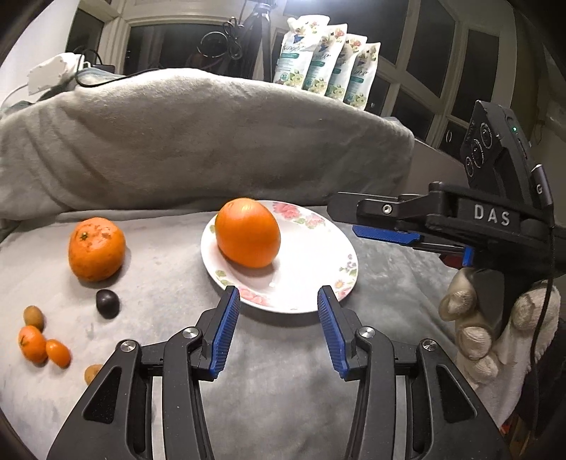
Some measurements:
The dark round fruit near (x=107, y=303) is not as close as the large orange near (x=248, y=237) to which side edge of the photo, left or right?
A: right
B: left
A: right
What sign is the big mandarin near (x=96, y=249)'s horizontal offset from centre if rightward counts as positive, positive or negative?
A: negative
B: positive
A: negative
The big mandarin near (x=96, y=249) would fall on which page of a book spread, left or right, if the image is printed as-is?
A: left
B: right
A: left
